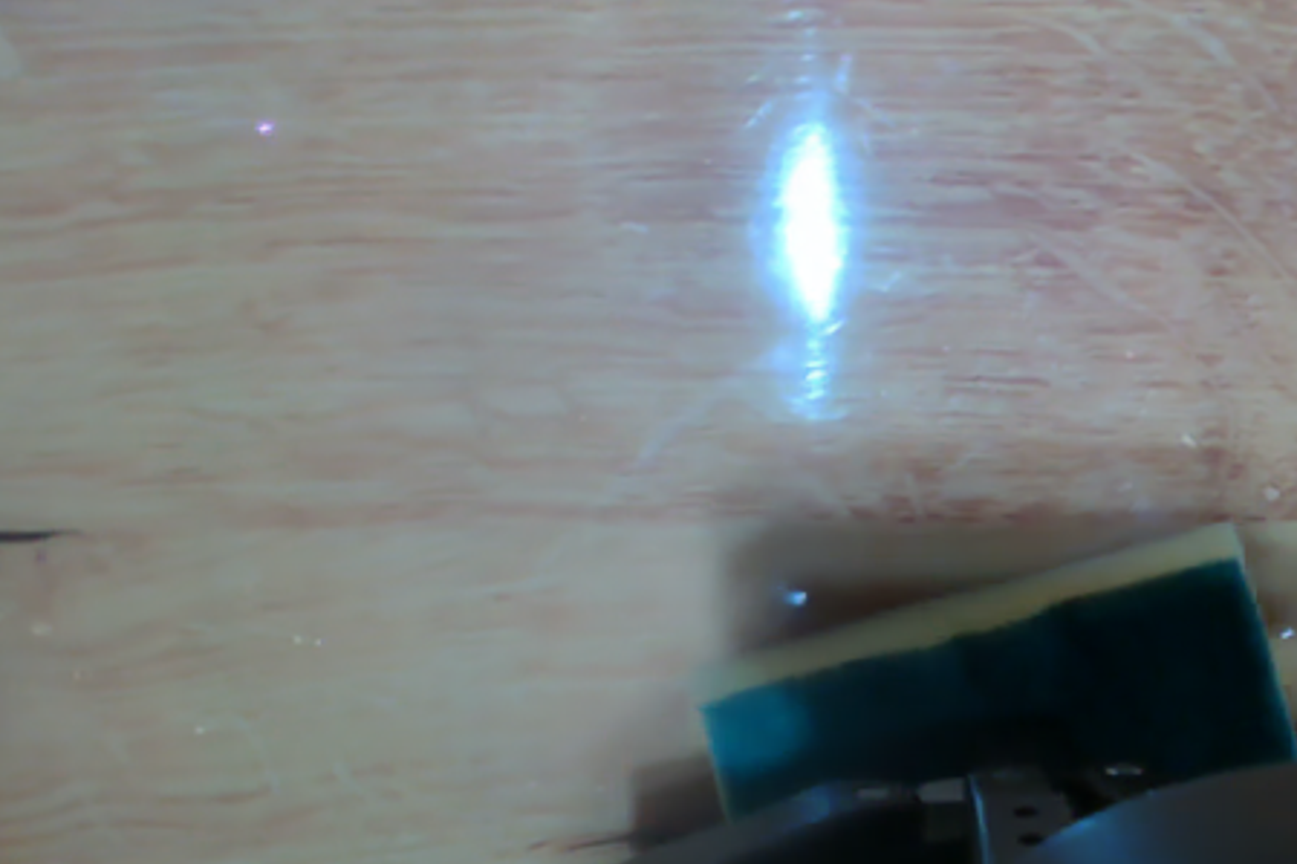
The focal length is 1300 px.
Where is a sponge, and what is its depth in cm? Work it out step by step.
Position in the image: (1061, 671)
Opposite edges: (721, 783), (1262, 640)
Size in the image = sqrt((1262 - 721)**2 + (783 - 640)**2) = 560 px
True size ~ 8.8 cm
Depth = focal length * true size / size in the image = 1300 * 8.8 / 560 = 20.4 cm
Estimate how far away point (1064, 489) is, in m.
0.233
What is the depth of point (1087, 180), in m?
0.230
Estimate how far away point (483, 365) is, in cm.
23.3
